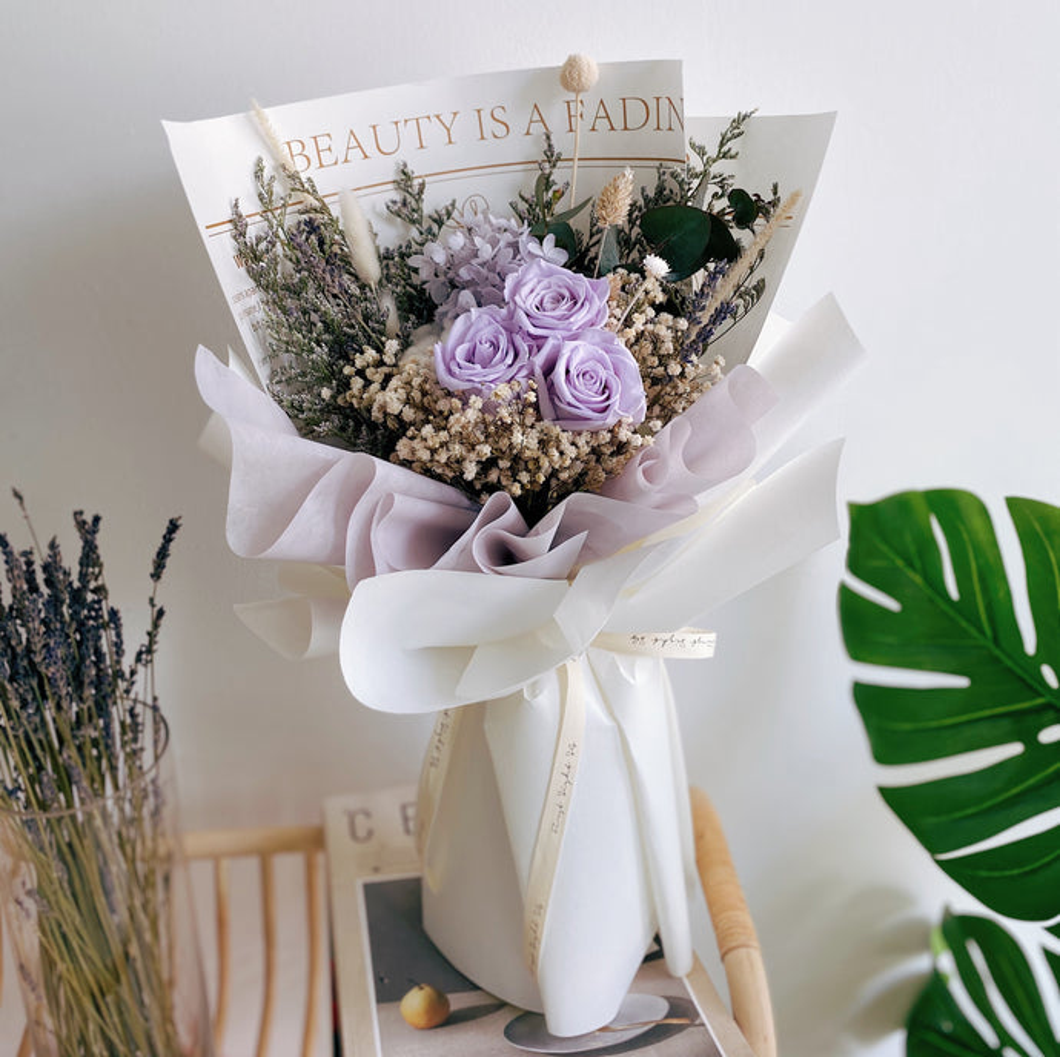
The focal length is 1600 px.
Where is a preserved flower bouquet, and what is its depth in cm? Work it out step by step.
Pixel: (524, 503)
Opposite edges: (532, 72), (563, 1033)
Size in pixels = √((563 − 532)² + (1033 − 72)²) = 961 px
Actual size ≈ 47.0 cm
Depth = focal length × actual size ÷ size in pixels = 1600 × 47.0 ÷ 961 = 78.3 cm
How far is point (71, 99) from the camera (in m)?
0.90
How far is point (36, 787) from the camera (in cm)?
82.3
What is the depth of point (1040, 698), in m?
0.94
